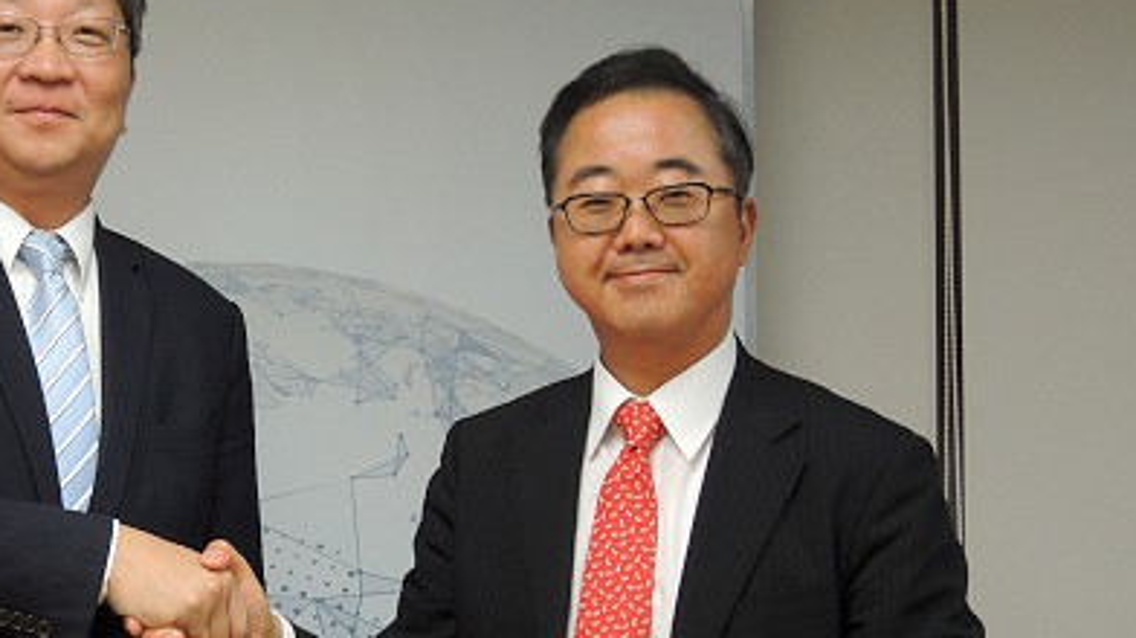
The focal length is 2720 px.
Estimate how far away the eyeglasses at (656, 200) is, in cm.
225.9
